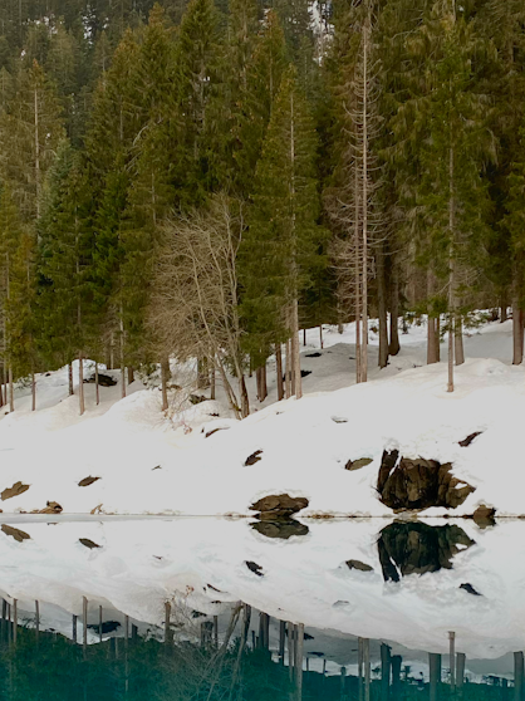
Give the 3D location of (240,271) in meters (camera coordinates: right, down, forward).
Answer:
(-0.92, -3.17, 46.95)

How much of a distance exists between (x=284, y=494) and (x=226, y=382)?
8.70m

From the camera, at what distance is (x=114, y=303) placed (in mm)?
51383

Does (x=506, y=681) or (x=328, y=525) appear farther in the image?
(x=328, y=525)

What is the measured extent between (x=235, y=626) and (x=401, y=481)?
2168 centimetres

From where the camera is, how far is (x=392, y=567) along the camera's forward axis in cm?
2205

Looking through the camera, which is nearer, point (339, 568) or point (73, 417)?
point (339, 568)

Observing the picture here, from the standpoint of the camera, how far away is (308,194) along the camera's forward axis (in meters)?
45.8

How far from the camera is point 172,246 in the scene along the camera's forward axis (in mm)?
47723

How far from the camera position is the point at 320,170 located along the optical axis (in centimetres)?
5027

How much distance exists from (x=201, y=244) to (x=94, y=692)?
118ft

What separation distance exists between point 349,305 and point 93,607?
112ft

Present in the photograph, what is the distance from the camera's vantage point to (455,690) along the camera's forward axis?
10784mm

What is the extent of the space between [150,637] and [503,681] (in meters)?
5.22

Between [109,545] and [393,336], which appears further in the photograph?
[393,336]

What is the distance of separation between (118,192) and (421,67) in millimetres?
15658

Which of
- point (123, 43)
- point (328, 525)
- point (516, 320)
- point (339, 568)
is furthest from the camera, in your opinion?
point (123, 43)

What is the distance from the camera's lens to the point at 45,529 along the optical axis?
3546cm

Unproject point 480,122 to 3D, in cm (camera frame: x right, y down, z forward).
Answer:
(829, -848, 4348)

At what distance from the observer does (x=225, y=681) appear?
1159 centimetres

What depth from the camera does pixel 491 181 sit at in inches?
1777

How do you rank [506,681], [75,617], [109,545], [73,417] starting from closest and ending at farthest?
[506,681] → [75,617] → [109,545] → [73,417]

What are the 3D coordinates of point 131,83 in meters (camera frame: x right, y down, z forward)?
(-6.44, -12.82, 56.48)
